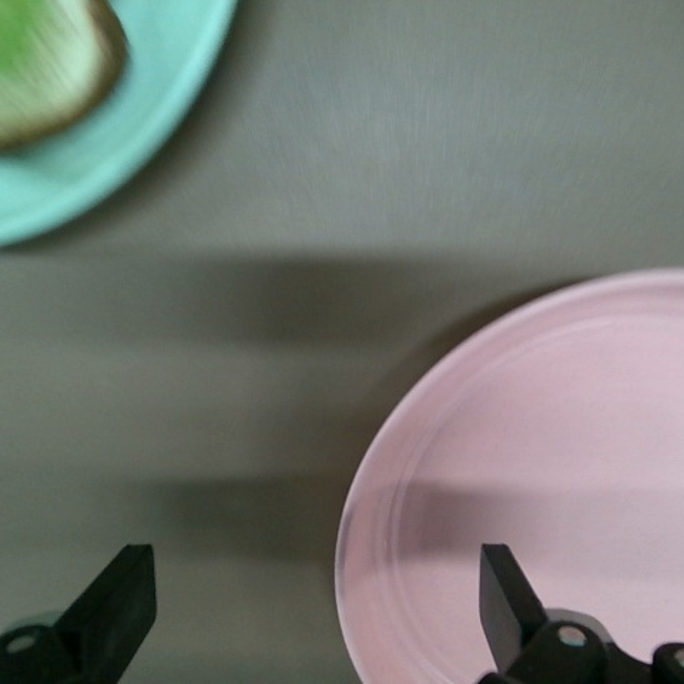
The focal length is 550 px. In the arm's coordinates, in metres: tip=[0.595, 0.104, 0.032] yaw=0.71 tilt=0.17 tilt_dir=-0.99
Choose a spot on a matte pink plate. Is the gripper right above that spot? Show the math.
Matte pink plate: pixel (606, 485)
Spot straight below the gripper: (327, 494)
Offset right in the picture ≈ 0.099 m
Offset up in the picture ≈ 0.003 m
Picture right, in the arm's axes = (cos(yaw), sin(yaw)) = (cos(0.71), sin(0.71)) = (0.758, 0.652)
Picture up, in the arm's axes = (-sin(yaw), cos(yaw)) = (-0.652, 0.758)
Move = offset right · picture right + offset up · picture up = 0.099 · (0.758, 0.652) + 0.003 · (-0.652, 0.758) = (0.073, 0.067) m
Goal = tip + move = (0.595, 0.104) + (0.073, 0.067) = (0.668, 0.171) m
Distance to move = √(0.073² + 0.067²) = 0.099 m
Lined up (within 0.02 m)? 0.099 ≥ 0.02, so no
